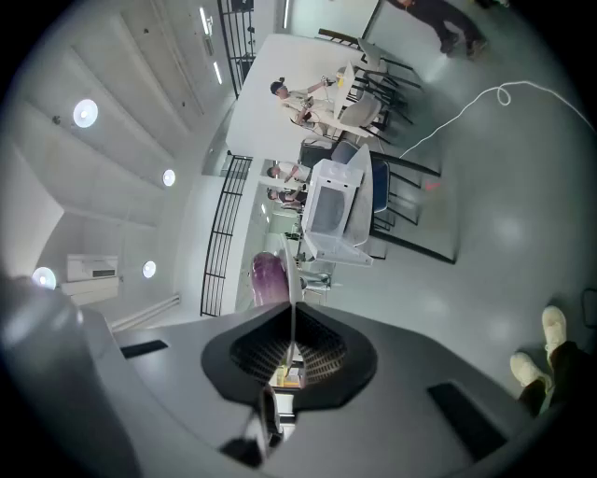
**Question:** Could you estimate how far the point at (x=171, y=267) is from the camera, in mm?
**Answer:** 3930 mm

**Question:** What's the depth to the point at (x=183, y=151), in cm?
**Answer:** 398.8 cm

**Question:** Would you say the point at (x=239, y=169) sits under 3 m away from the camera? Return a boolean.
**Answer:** false

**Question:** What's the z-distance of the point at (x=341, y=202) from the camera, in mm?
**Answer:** 804 mm

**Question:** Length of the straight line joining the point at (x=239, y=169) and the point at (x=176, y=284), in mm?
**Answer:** 4759 mm

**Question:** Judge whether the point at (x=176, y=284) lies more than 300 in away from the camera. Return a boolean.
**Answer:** false

